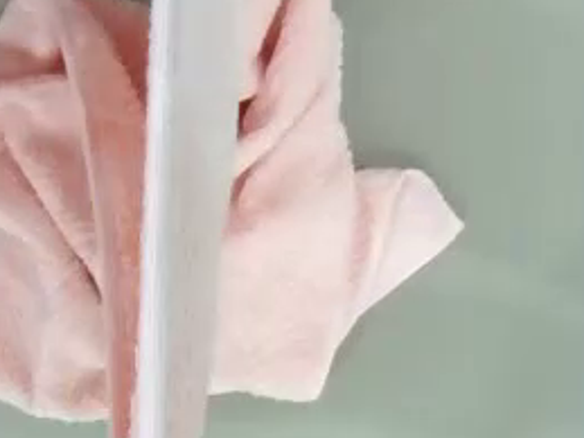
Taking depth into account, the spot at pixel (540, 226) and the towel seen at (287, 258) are 17.1 centimeters apart.
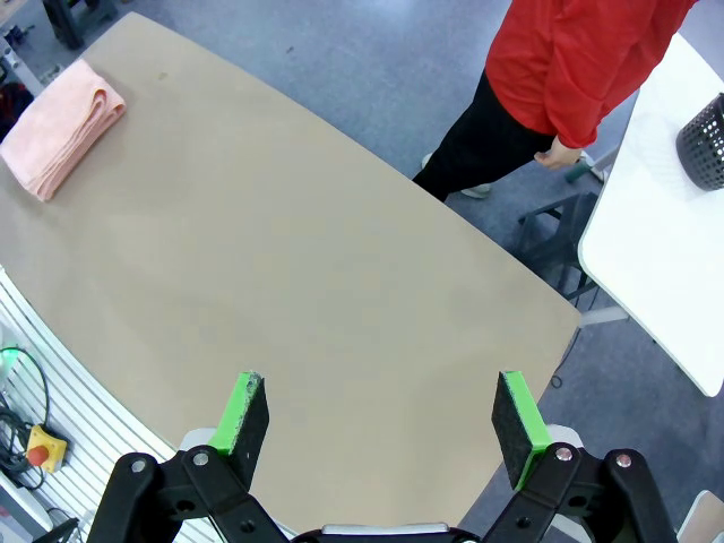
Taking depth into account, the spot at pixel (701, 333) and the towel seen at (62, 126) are 151.1 centimeters apart.
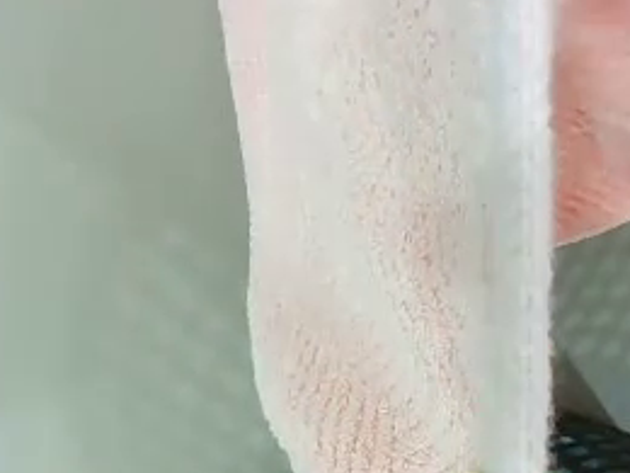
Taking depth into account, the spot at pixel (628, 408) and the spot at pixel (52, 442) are 36.1 centimeters apart.
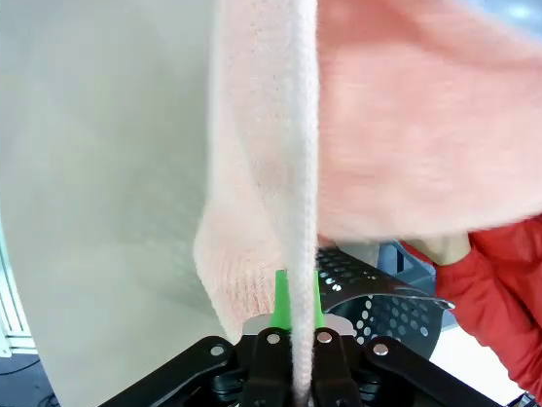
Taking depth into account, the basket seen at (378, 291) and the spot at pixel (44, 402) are 196.7 centimeters apart.
